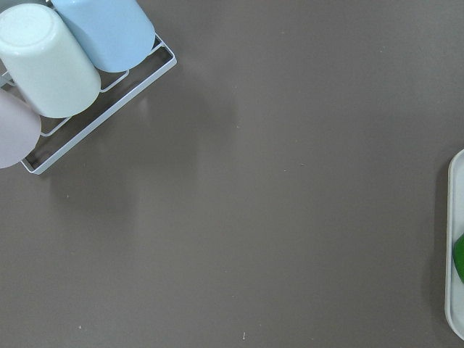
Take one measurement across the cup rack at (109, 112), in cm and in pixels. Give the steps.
Physical size: about 23.0 cm
Edges: (21, 161), (165, 44)
Apparent size = sqrt((165 - 21)^2 + (161 - 44)^2) = 186 px
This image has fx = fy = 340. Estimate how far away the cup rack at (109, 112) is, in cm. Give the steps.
Depth = focal length * physical size / apparent size = 340 * 23.0 / 186 = 42.0 cm
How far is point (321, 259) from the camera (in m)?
0.39
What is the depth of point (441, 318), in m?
0.37
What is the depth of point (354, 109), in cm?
41.5
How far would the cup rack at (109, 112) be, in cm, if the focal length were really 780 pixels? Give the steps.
Depth = focal length * physical size / apparent size = 780 * 23.0 / 186 = 96.5 cm
